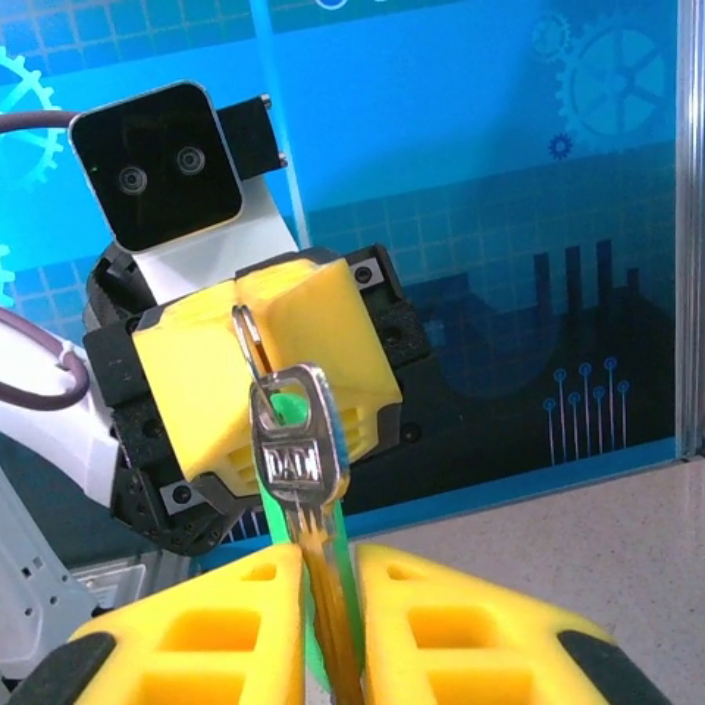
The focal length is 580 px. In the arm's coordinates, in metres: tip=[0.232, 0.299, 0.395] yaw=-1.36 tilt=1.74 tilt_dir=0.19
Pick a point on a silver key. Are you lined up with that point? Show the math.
Silver key: pixel (295, 435)
Where the gripper would land, going straight down: (332, 572)
Gap right in the image ≈ -0.001 m
Gap up in the image ≈ -0.001 m
Image right, in the arm's axes = (cos(yaw), sin(yaw)) = (cos(-1.36), sin(-1.36)) = (0.209, -0.978)
Image up, in the arm's axes = (-sin(yaw), cos(yaw)) = (0.978, 0.209)
Move = gap right * image right + gap up * image up = -0.001 * (0.209, -0.978) + (-0.001) * (0.978, 0.209) = (-0.001, 0.001) m
Target = tip + move = (0.232, 0.299) + (-0.001, 0.001) = (0.231, 0.300) m
Length of the move = sqrt((-0.001)^2 + 0.001^2) = 0.001 m
Lined up (within 0.02 m)? 0.001 < 0.02, so yes
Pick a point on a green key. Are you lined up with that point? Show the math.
Green key: pixel (347, 585)
Where the gripper would land, going straight down: (332, 572)
Gap right in the image ≈ 0.003 m
Gap up in the image ≈ -0.008 m
Image right, in the arm's axes = (cos(yaw), sin(yaw)) = (cos(-1.36), sin(-1.36)) = (0.209, -0.978)
Image up, in the arm's axes = (-sin(yaw), cos(yaw)) = (0.978, 0.209)
Move = gap right * image right + gap up * image up = 0.003 * (0.209, -0.978) + (-0.008) * (0.978, 0.209) = (-0.007, -0.005) m
Target = tip + move = (0.232, 0.299) + (-0.007, -0.005) = (0.225, 0.294) m
Length of the move = sqrt((-0.007)^2 + (-0.005)^2) = 0.009 m
Lined up (within 0.02 m)? 0.009 < 0.02, so yes
